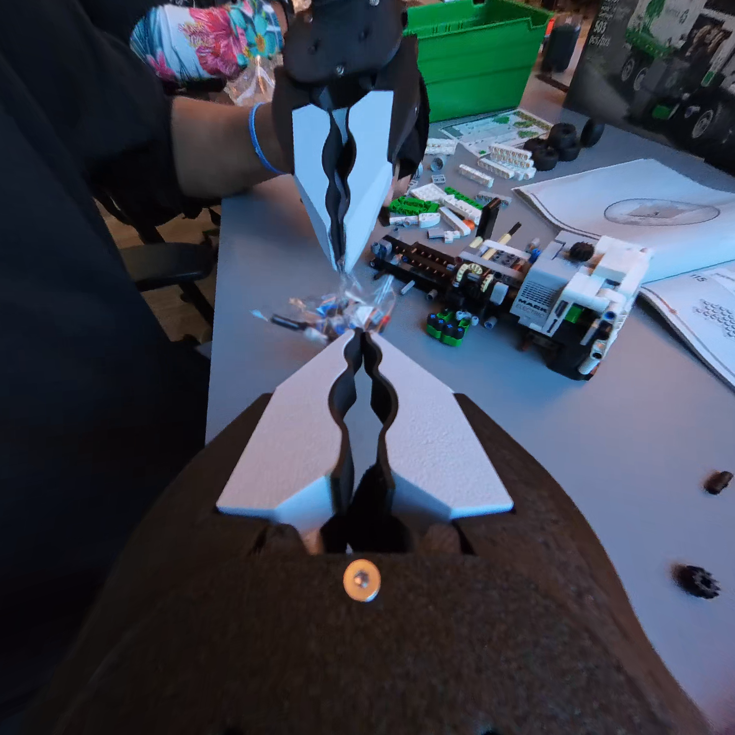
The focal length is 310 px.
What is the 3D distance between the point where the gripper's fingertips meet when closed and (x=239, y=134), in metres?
0.32

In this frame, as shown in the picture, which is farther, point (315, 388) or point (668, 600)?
point (668, 600)

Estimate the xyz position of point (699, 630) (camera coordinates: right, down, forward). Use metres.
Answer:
(0.155, 0.123, 0.144)

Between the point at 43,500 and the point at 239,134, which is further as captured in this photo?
the point at 239,134

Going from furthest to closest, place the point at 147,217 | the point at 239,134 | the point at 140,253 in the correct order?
the point at 140,253
the point at 147,217
the point at 239,134

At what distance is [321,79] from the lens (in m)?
0.18

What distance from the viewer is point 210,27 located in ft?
2.22

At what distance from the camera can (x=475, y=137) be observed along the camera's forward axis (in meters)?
0.46

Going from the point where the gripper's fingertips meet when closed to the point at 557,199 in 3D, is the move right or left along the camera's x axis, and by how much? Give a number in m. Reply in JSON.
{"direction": "right", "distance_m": 0.211}

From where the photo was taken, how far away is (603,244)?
20.5 centimetres

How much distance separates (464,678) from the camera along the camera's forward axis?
0.04m

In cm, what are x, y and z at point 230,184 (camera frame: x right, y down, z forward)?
(-16.8, -22.5, 37.9)

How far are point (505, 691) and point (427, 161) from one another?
0.51m

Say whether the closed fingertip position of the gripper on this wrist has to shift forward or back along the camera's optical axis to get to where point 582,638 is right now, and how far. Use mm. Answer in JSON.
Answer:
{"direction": "back", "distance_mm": 109}

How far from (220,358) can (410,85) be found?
0.23 meters

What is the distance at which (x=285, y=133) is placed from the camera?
19.0 cm

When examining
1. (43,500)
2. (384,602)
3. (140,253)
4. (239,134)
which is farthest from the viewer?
(140,253)

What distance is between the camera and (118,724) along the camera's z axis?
0.04 m

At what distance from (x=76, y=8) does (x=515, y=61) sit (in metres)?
0.52

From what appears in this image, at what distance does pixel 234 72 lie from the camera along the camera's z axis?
0.73 metres

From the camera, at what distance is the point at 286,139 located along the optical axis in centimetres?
18.9

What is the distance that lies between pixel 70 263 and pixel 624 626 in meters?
0.33

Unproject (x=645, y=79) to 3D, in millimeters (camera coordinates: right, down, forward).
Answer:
(351, -363, 390)

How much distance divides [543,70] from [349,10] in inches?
25.04

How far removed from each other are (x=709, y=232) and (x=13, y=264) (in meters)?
0.52

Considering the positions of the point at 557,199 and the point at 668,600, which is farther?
the point at 557,199

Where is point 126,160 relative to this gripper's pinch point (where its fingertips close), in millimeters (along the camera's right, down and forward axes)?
(-254, -204, 174)
